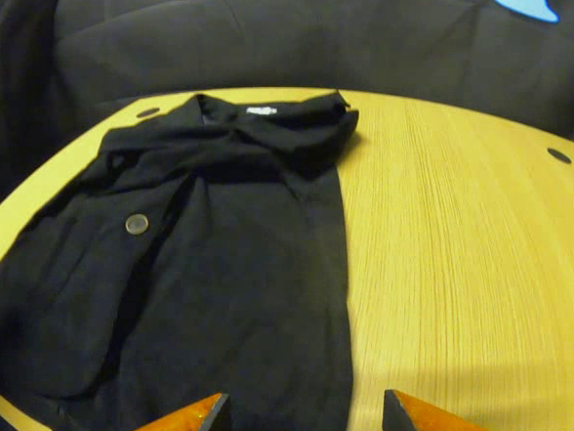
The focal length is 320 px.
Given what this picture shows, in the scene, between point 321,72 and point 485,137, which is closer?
point 485,137

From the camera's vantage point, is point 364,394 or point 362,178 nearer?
point 364,394

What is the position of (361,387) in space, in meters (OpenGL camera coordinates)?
(0.045, -0.112, -0.160)

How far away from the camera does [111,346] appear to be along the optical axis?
17.6cm

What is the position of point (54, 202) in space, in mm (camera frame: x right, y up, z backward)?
(-270, 38, -307)

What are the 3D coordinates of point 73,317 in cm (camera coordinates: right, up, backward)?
(-16.4, -7.4, -19.3)

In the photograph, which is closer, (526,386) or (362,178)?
(526,386)

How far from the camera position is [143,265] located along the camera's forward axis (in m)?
0.236

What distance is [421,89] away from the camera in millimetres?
676

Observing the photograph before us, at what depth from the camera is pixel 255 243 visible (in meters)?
0.263

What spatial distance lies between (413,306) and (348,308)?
4.9cm

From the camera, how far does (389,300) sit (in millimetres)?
216

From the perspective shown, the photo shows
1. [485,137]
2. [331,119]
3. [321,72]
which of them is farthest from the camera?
[321,72]

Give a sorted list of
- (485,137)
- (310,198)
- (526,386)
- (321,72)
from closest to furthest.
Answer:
(526,386), (310,198), (485,137), (321,72)

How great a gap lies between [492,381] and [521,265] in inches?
5.44

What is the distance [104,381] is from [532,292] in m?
0.339

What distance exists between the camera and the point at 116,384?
159mm

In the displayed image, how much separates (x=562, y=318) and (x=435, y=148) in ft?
1.025

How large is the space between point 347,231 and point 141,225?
0.183 m

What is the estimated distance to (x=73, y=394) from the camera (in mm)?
143

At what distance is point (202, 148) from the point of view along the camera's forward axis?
0.341m

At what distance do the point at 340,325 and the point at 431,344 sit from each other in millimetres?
65

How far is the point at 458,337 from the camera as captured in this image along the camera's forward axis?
18.3cm
